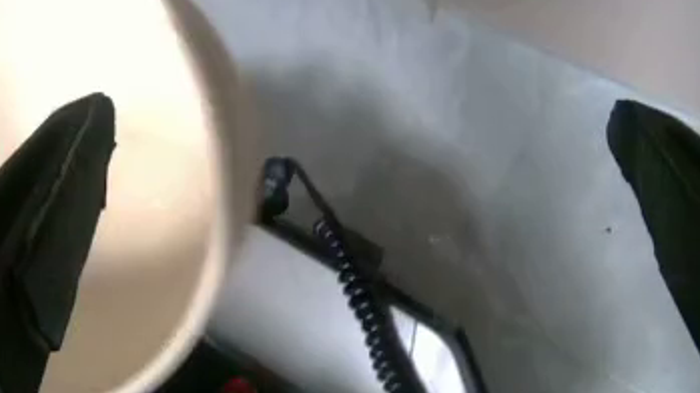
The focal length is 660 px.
- Which object lies further away from the lens, the point at column 265, row 301 or the point at column 600, row 351?
- the point at column 600, row 351
- For this image, determine the depth of the point at column 412, row 163. Use mm.
- 700 mm
- How far away from the viewer does the point at column 374, row 327 sit (mm)?
- 487 mm
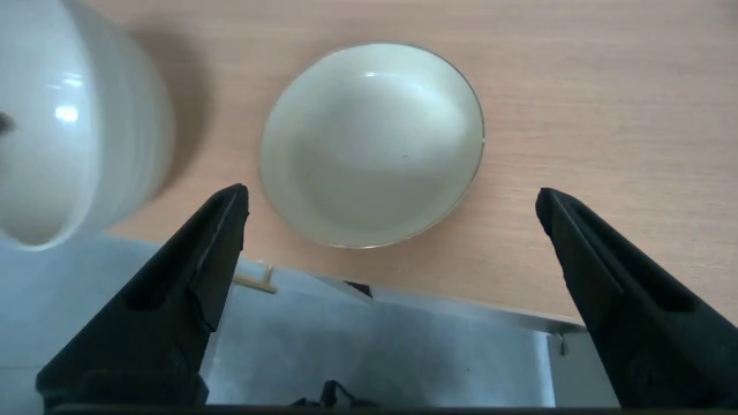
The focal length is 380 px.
- Which object lies further away from the lens, the point at column 261, row 314 or the point at column 157, row 216?
- the point at column 261, row 314
- For this image, determine the depth of the point at column 441, row 229. Use mm.
- 218 mm
- How far away from the viewer does the point at column 414, row 292 sit (mm)?
- 208 mm
